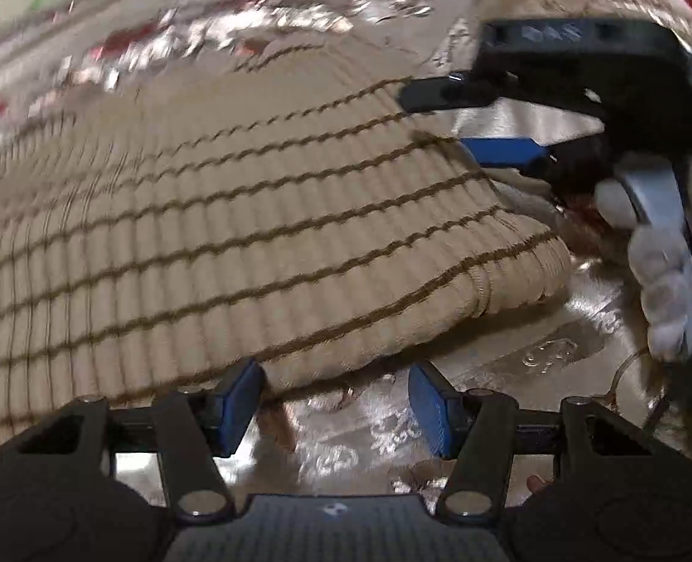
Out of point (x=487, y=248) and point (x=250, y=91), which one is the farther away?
point (x=250, y=91)
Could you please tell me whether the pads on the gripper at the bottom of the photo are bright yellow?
No, they're blue.
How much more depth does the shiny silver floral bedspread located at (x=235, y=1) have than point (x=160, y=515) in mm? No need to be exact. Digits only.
376
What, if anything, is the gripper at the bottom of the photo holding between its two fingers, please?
Nothing appears gripped between them.
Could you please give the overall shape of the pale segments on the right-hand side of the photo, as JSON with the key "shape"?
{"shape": "rounded"}
